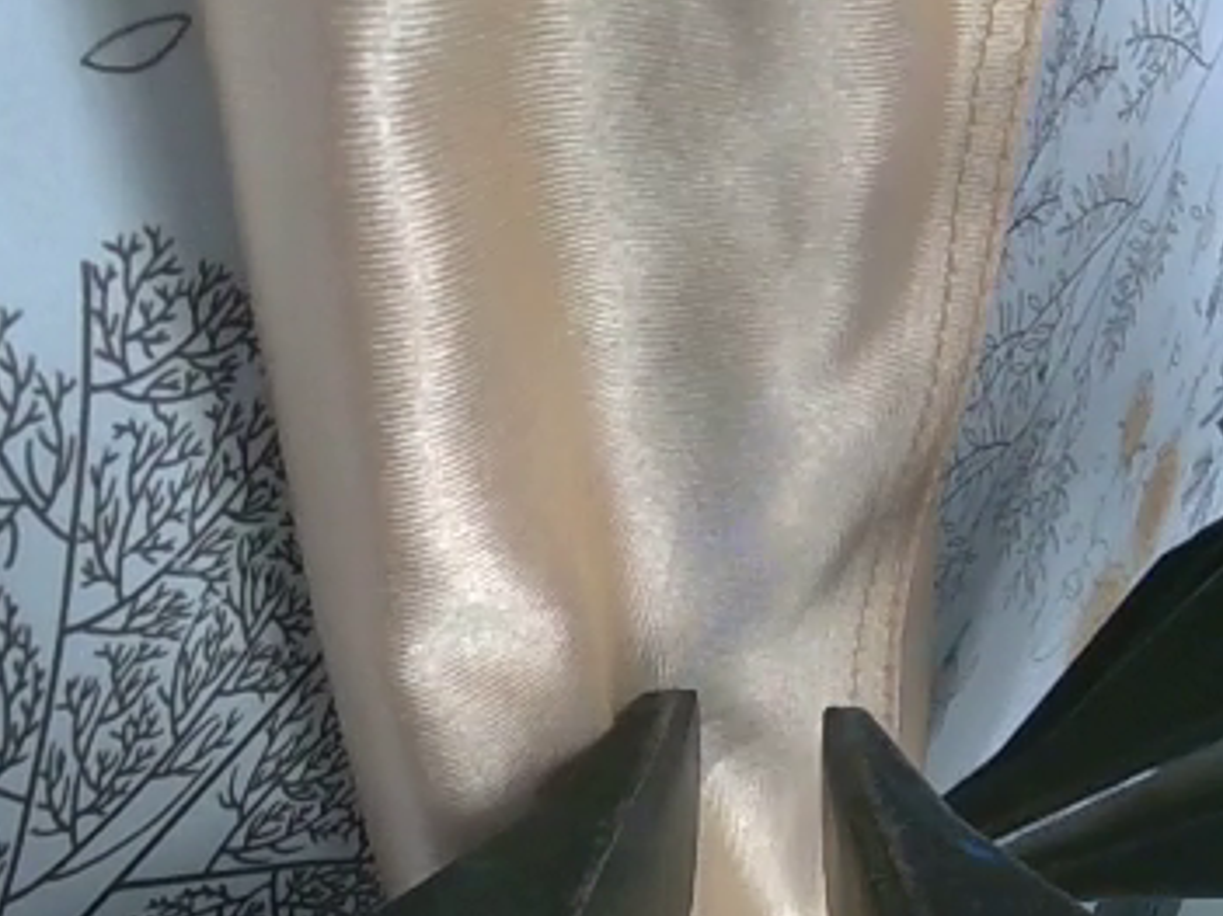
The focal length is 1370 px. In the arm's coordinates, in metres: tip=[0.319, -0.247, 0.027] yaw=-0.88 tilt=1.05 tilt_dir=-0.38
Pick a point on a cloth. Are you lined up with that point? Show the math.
Cloth: at (625, 29)
Where the gripper would land if it went straight down: (647, 694)
Offset right in the picture ≈ -0.010 m
Offset up in the picture ≈ 0.072 m
Picture right, in the arm's axes = (cos(yaw), sin(yaw)) = (cos(-0.88), sin(-0.88)) = (0.637, -0.771)
Picture up, in the arm's axes = (-sin(yaw), cos(yaw)) = (0.771, 0.637)
Move = offset right * picture right + offset up * picture up = -0.010 * (0.637, -0.771) + 0.072 * (0.771, 0.637) = (0.049, 0.054) m
New position = tip + move = (0.319, -0.247) + (0.049, 0.054) = (0.368, -0.193) m
Length of the move = sqrt(0.049^2 + 0.054^2) = 0.073 m
Lined up (within 0.02 m)? 0.073 >= 0.02, so no
